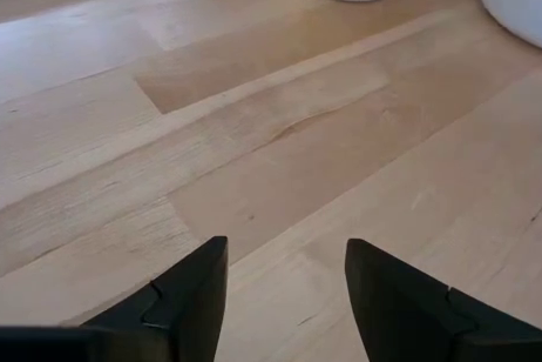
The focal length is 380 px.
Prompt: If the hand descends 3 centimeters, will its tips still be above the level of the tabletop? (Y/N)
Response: Y

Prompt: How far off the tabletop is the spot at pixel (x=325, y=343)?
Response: About 0.0 centimeters

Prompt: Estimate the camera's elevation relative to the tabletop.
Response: About 15.5 centimeters

